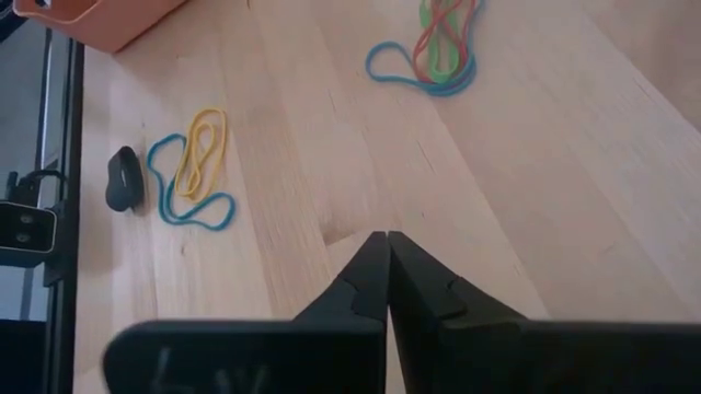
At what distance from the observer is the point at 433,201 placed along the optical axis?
198mm

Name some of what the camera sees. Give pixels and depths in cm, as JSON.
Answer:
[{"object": "small black block", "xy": [122, 178], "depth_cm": 29.5}]

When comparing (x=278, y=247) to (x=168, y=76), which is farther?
(x=168, y=76)

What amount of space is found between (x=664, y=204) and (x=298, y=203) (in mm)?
190

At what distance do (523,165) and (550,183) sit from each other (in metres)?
0.016

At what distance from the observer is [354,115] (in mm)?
238

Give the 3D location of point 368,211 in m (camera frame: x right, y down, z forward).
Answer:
(0.012, 0.009, 0.212)

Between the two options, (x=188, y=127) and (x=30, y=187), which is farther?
(x=30, y=187)

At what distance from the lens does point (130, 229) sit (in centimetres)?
29.6

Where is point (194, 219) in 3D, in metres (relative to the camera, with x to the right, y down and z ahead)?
(-0.116, 0.018, 0.269)

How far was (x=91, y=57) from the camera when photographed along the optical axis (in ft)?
1.390

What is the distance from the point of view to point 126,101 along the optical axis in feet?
1.184

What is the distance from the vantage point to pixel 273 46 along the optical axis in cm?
29.4

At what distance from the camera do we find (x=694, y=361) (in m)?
0.034

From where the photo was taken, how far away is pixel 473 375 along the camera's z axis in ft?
0.156

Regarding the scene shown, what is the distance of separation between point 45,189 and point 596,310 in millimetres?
450

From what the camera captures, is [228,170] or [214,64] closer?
[228,170]

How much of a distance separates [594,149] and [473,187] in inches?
2.33
